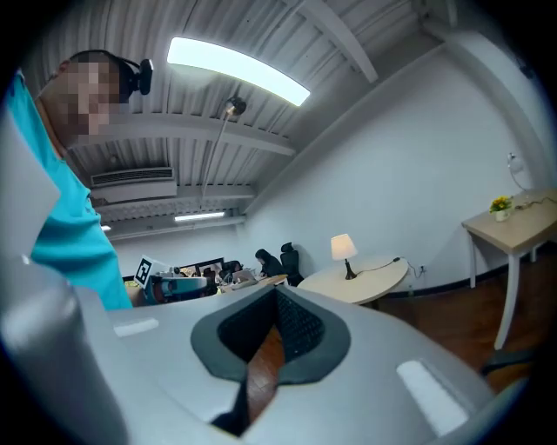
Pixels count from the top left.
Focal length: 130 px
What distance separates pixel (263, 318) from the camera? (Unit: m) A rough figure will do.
Around 0.09 metres
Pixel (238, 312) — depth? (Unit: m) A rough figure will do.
Around 0.06 metres
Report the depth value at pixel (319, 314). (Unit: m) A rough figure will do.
Around 0.06 metres
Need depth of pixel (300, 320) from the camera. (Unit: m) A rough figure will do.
Around 0.07 metres
